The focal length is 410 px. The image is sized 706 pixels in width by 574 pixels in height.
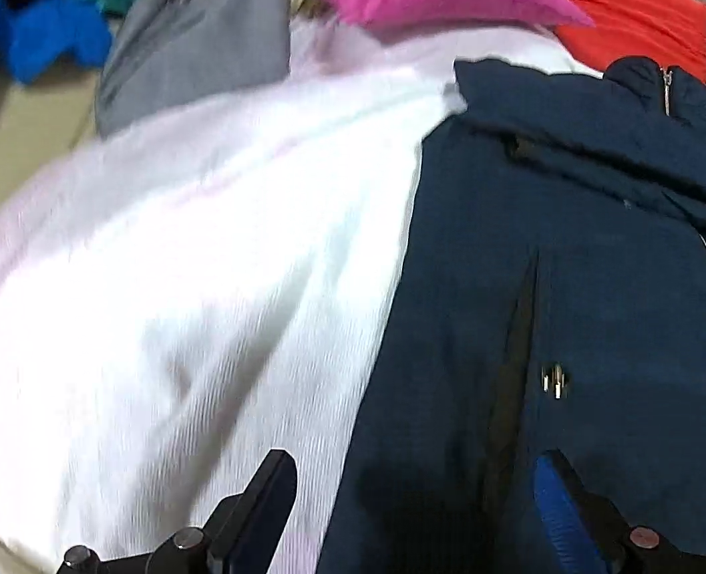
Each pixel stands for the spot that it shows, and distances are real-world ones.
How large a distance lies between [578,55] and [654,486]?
81.0cm

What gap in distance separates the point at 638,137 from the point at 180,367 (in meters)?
0.345

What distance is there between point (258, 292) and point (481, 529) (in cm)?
16.4

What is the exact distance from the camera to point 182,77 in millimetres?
435

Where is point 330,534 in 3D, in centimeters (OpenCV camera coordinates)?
(-1.1, 9.5, 13.9)

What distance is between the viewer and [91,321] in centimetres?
22.5

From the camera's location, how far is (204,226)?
0.879ft

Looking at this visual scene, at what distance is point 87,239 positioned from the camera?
28.3cm

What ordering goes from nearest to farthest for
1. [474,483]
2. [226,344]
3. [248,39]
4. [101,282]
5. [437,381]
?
[474,483] → [437,381] → [226,344] → [101,282] → [248,39]

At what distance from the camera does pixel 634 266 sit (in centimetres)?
21.6

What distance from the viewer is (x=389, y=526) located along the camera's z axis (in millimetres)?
138

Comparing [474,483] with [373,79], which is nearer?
[474,483]

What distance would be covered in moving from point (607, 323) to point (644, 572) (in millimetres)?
172

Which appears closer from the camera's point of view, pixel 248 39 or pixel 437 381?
pixel 437 381

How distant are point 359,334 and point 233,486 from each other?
0.095 meters

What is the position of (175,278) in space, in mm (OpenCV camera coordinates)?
(-111, -8, 238)

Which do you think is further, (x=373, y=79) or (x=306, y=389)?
(x=373, y=79)

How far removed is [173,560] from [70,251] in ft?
0.999

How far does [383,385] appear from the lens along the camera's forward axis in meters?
0.175

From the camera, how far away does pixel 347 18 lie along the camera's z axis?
0.399 metres

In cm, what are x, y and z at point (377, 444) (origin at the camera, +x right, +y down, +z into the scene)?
(0.9, 6.4, 15.8)

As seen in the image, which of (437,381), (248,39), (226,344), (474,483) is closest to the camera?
(474,483)

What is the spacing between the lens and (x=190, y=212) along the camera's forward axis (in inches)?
11.06
